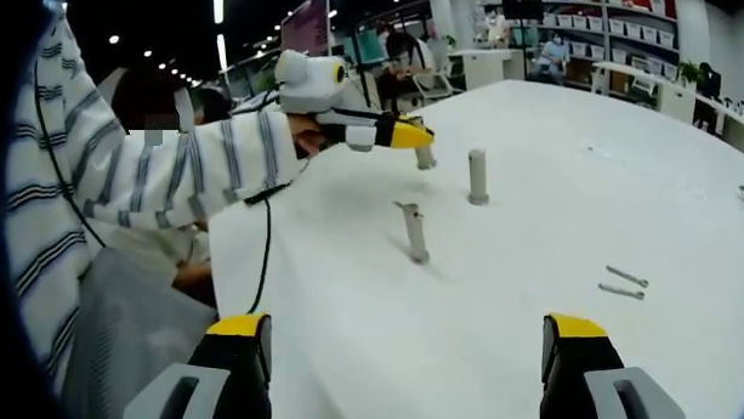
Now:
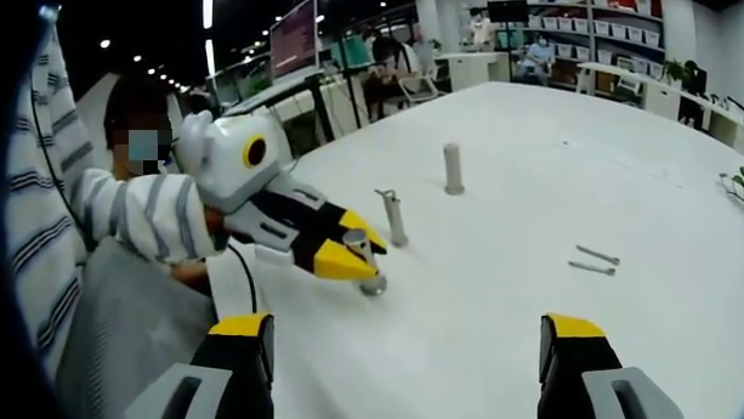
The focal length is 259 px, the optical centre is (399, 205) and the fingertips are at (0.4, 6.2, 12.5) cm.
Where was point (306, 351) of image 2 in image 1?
[312, 357]
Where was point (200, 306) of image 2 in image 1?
[204, 316]
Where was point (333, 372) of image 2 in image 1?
[339, 376]
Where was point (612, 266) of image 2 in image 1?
[641, 289]
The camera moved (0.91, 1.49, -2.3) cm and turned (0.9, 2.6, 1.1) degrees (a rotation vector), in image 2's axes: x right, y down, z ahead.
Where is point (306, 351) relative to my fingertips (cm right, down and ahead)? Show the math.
Same point in image 1: (312, 357)
Lens distortion: too large to triangulate
Depth by eye ≈ 18.2 cm
Right of the camera ≈ -7.8 cm
Down from the camera ≈ 12.3 cm
Offset = (right, down, depth) − fingertips = (-7.8, 12.3, 18.2) − (0.4, 6.2, 12.5) = (-8.2, 6.1, 5.7) cm
Would closing now pinch that exact spot? no
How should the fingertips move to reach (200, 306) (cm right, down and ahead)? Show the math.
Same point in image 1: (204, 316)
Lens distortion: too large to triangulate
Depth by eye ≈ 22.0 cm
Right of the camera ≈ -23.4 cm
Down from the camera ≈ 12.0 cm
Offset = (right, down, depth) − fingertips = (-23.4, 12.0, 22.0) − (0.4, 6.2, 12.5) = (-23.8, 5.8, 9.5) cm
Would closing now pinch that exact spot? no
